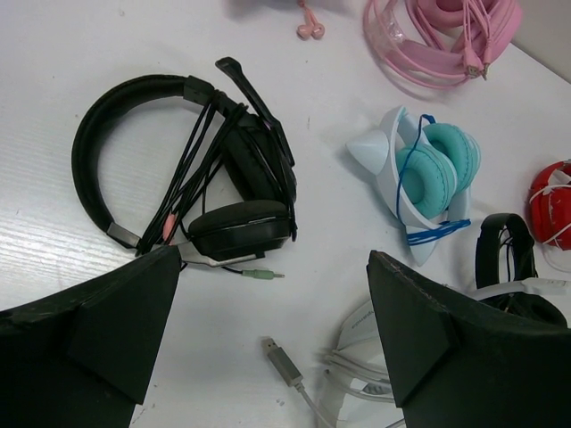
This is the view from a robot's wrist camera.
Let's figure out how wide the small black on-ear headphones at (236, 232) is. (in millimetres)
About 177 millimetres across.
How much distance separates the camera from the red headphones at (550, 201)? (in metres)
Estimated at 0.519 metres.
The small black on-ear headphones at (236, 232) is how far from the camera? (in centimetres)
Roughly 27.3 centimetres from the viewpoint.
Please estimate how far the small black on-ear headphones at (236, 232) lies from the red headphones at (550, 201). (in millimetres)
Best guess: 500 millimetres.
